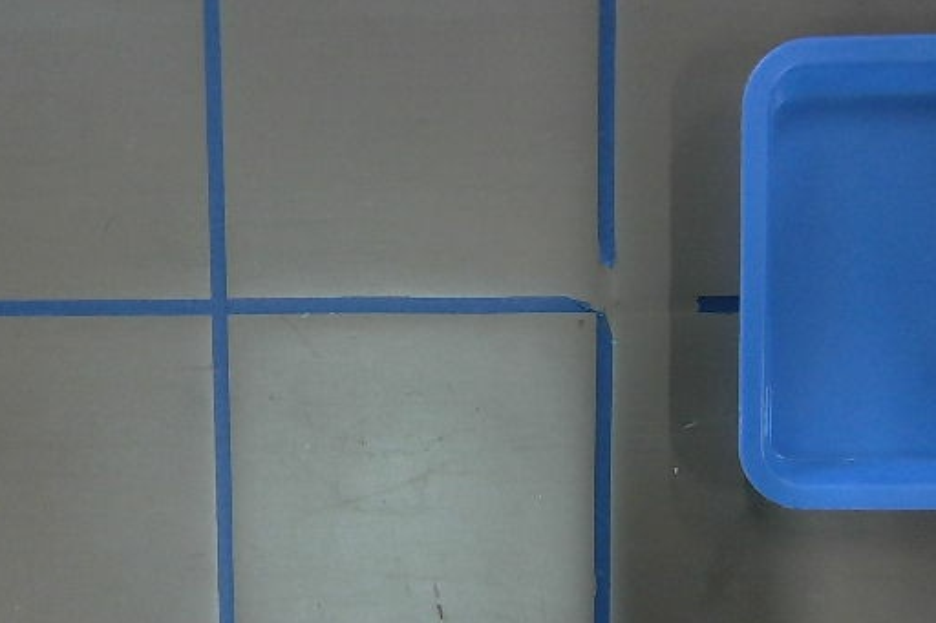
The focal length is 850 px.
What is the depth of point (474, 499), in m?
0.54
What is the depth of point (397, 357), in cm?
53.3
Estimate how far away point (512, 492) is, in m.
0.54
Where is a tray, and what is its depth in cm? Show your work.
Position in the image: (761, 304)
Opposite edges: (913, 35), (913, 508)
Apparent size = 508 - 35 = 473 px
True size ≈ 26.6 cm
Depth = focal length × true size / apparent size = 850 × 26.6 / 473 = 47.8 cm
